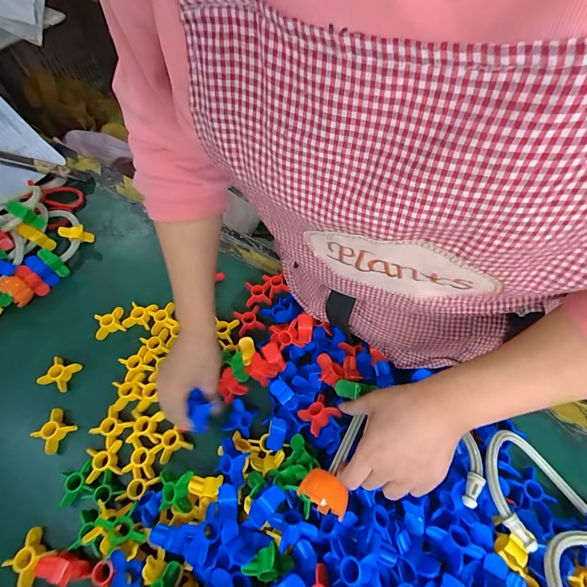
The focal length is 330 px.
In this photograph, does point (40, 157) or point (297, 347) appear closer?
point (297, 347)

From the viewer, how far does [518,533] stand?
0.33m

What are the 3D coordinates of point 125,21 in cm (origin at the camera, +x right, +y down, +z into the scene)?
(-9.6, -15.6, 19.0)

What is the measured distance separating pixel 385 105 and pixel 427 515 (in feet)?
1.26

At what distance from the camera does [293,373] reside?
0.45m

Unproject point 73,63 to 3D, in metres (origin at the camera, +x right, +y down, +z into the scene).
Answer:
(-0.904, -0.947, 1.365)

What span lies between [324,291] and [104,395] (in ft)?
1.14

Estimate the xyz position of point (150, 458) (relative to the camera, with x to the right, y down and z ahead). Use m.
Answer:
(-0.178, 0.207, 0.415)

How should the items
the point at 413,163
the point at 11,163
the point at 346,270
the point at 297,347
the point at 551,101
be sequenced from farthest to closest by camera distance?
the point at 11,163 → the point at 297,347 → the point at 346,270 → the point at 413,163 → the point at 551,101

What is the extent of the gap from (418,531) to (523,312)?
0.25 metres

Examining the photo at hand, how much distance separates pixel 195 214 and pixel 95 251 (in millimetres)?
362

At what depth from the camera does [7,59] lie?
1.21 meters

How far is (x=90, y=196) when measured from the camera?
66.3cm

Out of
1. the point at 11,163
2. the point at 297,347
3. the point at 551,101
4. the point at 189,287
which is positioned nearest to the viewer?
the point at 551,101

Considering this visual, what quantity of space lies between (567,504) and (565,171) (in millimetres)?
456

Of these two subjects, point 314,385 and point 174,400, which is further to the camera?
point 314,385

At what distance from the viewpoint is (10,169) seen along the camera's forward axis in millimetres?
642

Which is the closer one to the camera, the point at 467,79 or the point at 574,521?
the point at 467,79

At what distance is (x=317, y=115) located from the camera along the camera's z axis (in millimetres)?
157

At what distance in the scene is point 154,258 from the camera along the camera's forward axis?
0.61 m

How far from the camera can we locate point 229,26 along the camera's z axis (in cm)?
15.5

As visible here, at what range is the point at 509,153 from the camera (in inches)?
4.92

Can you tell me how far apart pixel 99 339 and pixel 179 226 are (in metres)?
0.28
